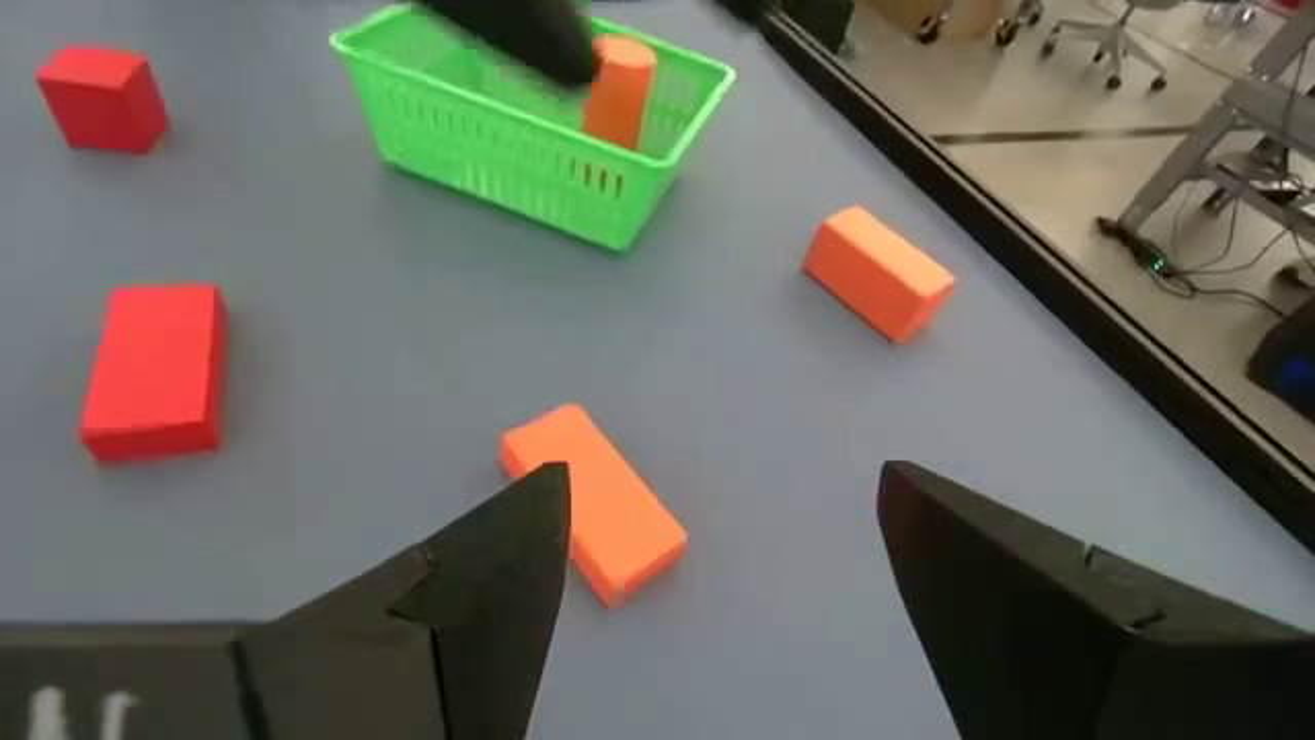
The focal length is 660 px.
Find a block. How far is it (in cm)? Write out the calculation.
Position in the image: (592, 500)
Edge pixels: (533, 419), (650, 576)
Apparent size = sqrt((650 - 533)**2 + (576 - 419)**2) = 196 px
Actual size ~ 6.2 cm
Depth = focal length * actual size / apparent size = 660 * 6.2 / 196 = 20.9 cm
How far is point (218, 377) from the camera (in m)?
0.209
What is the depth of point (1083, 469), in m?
0.271
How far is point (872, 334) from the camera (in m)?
0.300
